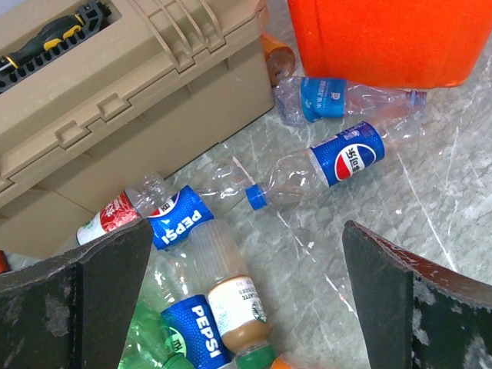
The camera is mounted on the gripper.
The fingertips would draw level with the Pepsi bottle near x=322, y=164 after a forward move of 18 cm.
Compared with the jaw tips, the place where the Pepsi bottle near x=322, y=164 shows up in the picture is higher.
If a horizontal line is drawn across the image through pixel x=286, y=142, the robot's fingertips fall below it.
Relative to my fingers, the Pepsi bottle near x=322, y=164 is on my right.
